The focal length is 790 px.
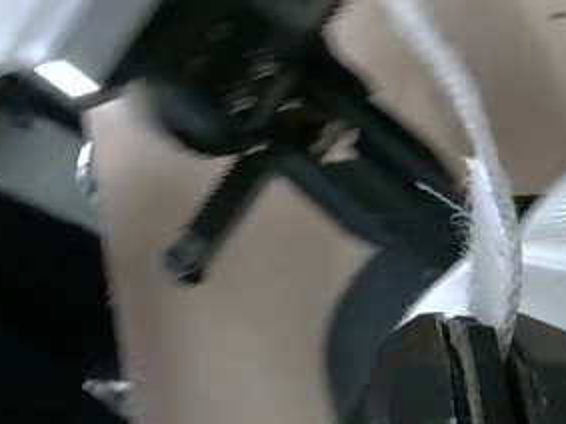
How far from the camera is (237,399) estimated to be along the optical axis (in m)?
0.258

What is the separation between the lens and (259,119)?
0.195 meters

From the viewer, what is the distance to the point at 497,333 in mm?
77

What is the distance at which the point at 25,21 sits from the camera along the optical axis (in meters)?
0.146

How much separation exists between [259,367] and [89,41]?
0.447 feet

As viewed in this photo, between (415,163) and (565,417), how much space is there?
0.126m

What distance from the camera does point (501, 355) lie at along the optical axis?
7.4cm

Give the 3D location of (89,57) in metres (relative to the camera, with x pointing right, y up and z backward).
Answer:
(-0.035, 0.028, -0.151)

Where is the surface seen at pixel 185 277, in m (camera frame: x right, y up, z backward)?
(-0.027, -0.019, -0.225)

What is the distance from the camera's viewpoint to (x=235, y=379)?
26.3 cm

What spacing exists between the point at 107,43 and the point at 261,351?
0.437 feet

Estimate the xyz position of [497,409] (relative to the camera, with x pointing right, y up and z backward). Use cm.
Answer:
(1.9, -1.8, -6.7)

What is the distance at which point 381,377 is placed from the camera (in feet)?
0.231

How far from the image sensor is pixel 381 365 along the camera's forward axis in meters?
0.072

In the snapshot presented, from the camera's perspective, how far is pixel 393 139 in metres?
0.190
